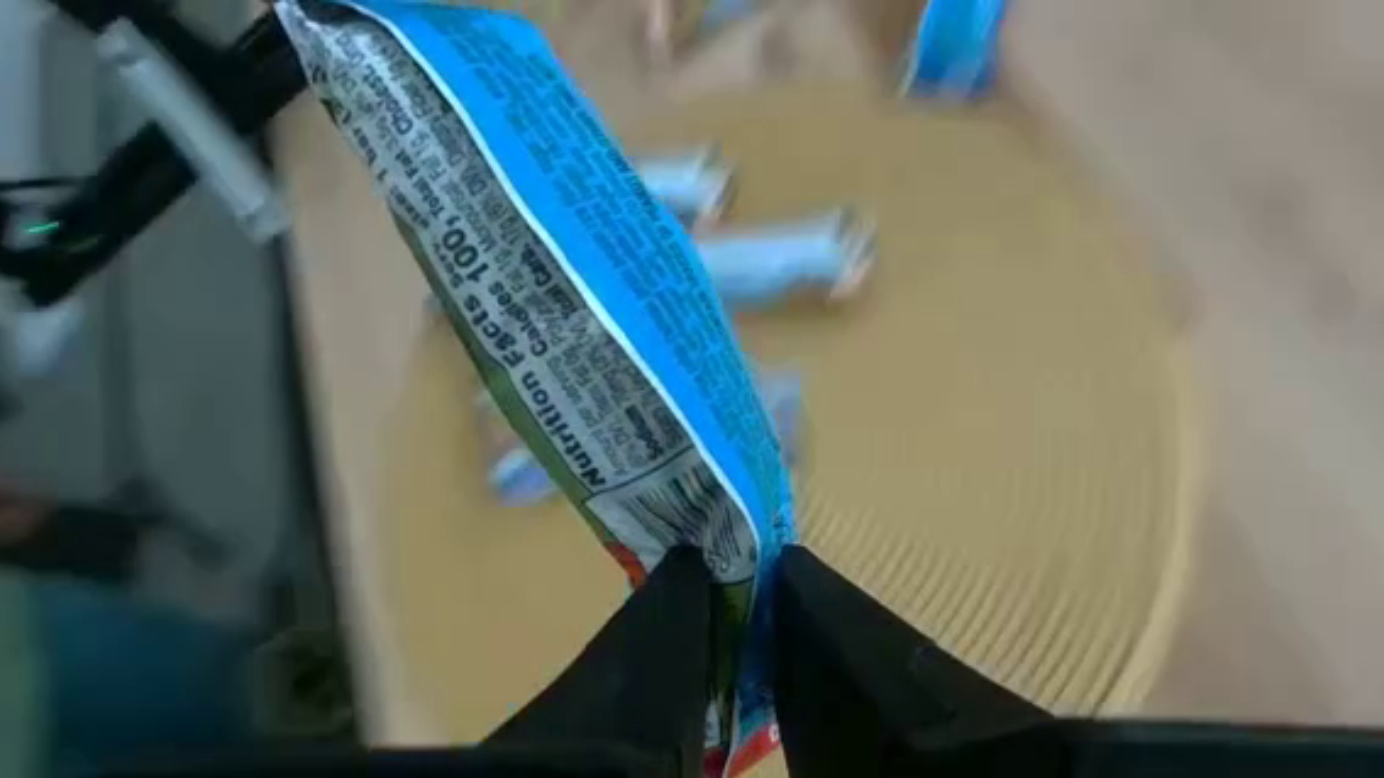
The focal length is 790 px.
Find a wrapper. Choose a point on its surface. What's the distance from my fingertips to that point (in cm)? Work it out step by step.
Where the fingertips would meet: pixel (732, 573), depth ~ 10.9 cm
Wrapper: pixel (535, 269), depth ~ 9.5 cm
Ahead = object depth - fingertip depth = 9.5 - 10.9 = -1.4 cm
Right of the fingertips ~ -2.5 cm
Down from the fingertips ~ -3.9 cm
Total distance = sqrt(ahead**2 + right**2 + down**2) = sqrt((-1.4)**2 + (-2.5)**2 + (-3.9)**2) = 4.8 cm
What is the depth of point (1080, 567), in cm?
27.0
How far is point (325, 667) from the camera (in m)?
0.397
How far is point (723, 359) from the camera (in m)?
0.102
